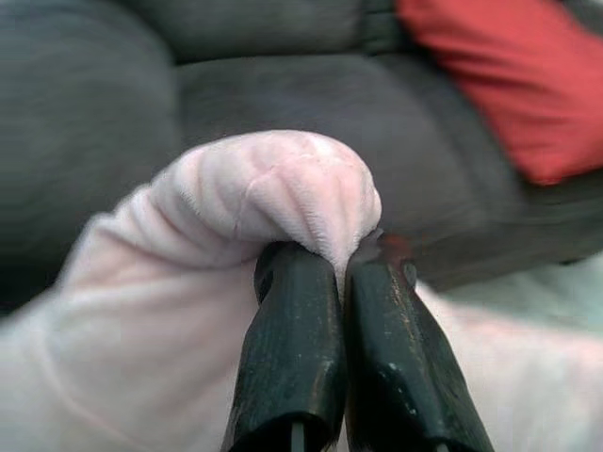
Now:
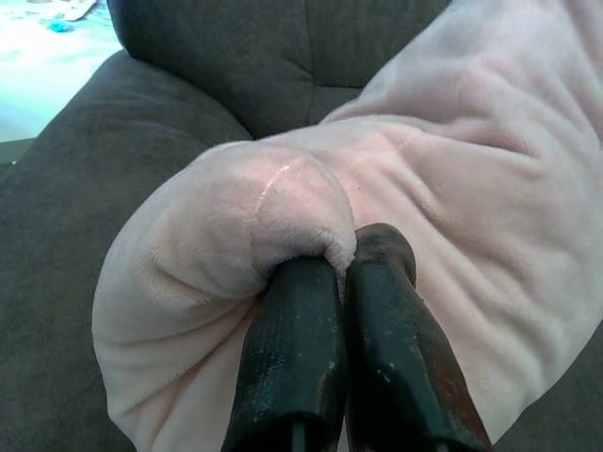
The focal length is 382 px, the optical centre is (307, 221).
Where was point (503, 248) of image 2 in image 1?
out of view
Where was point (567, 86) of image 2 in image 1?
out of view
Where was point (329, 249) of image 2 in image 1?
moved
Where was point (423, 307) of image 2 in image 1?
on the gripper
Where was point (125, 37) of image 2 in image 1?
out of view
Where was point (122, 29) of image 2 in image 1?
out of view
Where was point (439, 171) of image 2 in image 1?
out of view
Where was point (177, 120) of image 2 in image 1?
[102, 17]
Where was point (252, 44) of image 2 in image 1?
out of view
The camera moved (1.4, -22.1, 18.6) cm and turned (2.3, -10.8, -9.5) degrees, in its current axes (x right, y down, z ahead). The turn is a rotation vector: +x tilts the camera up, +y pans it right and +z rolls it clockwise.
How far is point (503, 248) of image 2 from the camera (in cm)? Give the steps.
Match in image 1: out of view, so can't triangulate
Depth by eye: about 12.2 cm
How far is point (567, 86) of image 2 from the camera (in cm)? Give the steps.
Match in image 1: out of view, so can't triangulate
Depth by eye: about 14.5 cm
